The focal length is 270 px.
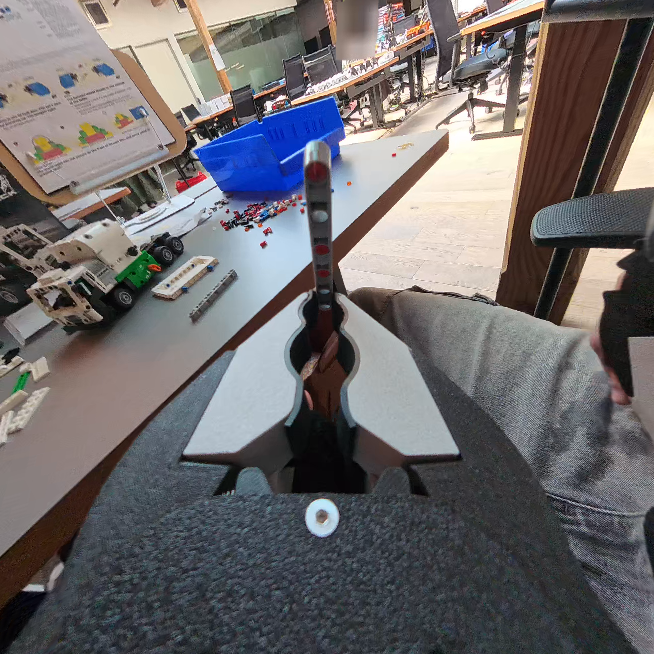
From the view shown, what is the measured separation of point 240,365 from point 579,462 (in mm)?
286

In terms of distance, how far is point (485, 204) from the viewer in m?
1.678

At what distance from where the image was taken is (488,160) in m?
2.116

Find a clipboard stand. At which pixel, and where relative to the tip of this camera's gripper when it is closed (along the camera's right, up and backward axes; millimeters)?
(71, 95), offset (-530, 464, -416)

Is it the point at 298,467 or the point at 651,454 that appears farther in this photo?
the point at 651,454

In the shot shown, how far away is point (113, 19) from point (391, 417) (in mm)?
7967

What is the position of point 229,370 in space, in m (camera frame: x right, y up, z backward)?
(-0.031, -0.014, -0.088)

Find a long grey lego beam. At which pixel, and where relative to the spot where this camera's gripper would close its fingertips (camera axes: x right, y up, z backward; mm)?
[319,226], offset (-2, 19, 60)

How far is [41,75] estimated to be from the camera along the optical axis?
551 millimetres

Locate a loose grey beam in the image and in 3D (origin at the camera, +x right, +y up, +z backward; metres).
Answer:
(213, 295), at (-0.137, 0.038, -0.332)

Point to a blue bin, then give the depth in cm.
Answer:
(272, 155), 50.6 cm

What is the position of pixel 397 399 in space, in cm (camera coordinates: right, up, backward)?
(2.0, -2.1, -7.9)

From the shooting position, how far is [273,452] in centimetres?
6.7

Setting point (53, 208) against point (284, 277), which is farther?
point (53, 208)

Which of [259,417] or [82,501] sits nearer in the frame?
[259,417]

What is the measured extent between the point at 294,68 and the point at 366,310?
19.136ft

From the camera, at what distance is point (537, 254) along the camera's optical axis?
72.3 cm

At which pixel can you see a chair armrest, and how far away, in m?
(591, 219), 0.293 m

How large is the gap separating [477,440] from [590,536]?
228 millimetres

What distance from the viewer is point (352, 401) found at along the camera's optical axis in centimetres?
7.7

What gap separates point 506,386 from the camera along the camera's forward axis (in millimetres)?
292

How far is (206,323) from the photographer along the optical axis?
0.986ft
